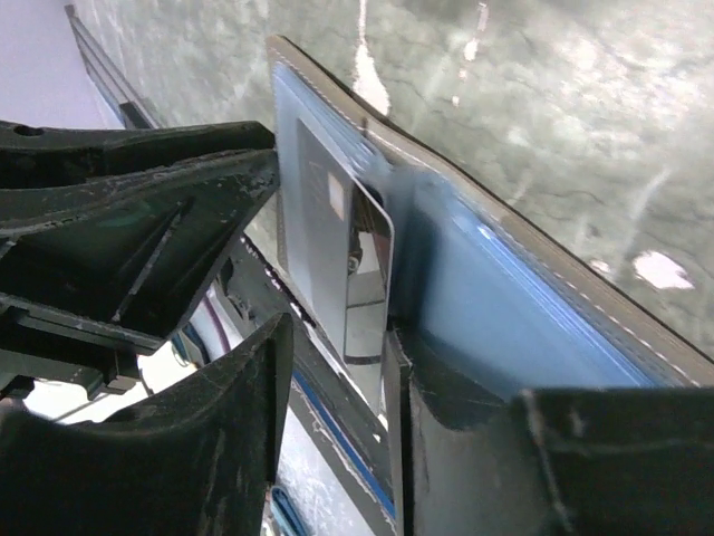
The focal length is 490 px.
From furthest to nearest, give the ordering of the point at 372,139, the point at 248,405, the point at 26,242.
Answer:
the point at 26,242, the point at 372,139, the point at 248,405

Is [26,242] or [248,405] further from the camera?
[26,242]

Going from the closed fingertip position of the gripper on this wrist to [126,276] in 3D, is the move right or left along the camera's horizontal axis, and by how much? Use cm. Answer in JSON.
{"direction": "left", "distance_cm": 7.4}

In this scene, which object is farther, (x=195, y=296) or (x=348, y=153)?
(x=195, y=296)

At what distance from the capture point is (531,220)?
9.5cm

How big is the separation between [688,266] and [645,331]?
0.55 inches

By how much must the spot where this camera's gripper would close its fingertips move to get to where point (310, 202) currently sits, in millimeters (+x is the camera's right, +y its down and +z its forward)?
(-9, -39, 7)

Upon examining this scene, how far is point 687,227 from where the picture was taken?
0.071m

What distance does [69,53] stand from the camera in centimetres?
54.1

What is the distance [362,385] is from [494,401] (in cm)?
13.4

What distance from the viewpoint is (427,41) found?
100 mm

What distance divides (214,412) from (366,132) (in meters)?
0.078

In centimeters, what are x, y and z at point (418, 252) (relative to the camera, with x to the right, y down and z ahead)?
(1.6, -0.4, 12.4)

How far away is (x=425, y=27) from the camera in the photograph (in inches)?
3.90

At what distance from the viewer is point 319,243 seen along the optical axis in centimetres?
16.3

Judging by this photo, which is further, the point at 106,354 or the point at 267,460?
the point at 106,354

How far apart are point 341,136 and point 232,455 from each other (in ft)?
0.269

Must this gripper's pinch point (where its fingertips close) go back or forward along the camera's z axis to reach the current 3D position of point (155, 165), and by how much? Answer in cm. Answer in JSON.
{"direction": "forward", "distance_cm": 2.1}

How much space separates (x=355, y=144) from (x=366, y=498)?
207 mm

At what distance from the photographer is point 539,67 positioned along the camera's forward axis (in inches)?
3.20

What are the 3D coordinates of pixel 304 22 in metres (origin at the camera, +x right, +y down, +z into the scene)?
(-0.015, -0.070, 0.137)

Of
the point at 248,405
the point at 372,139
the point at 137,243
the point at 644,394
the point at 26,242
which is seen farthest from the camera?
the point at 137,243

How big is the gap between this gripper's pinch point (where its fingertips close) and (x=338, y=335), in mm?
33

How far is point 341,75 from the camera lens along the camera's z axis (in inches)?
5.18

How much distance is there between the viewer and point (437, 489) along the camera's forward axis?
0.187 feet

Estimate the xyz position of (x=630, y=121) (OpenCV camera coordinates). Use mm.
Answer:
(41, -22, 72)

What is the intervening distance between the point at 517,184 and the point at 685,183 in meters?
0.031
